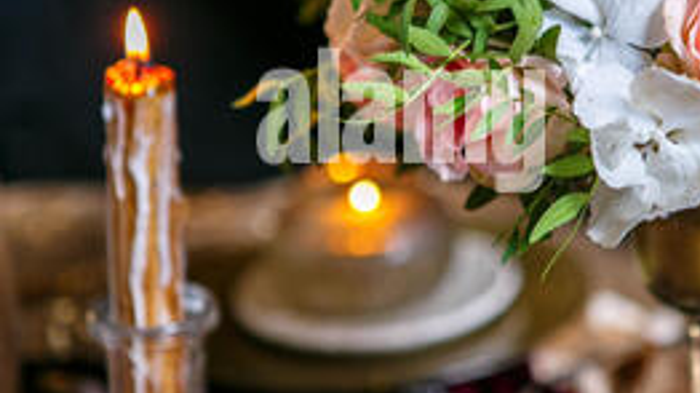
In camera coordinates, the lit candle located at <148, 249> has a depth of 28.7 inches.
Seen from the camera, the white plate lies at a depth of 36.3 inches.
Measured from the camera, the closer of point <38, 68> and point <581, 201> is point <581, 201>.
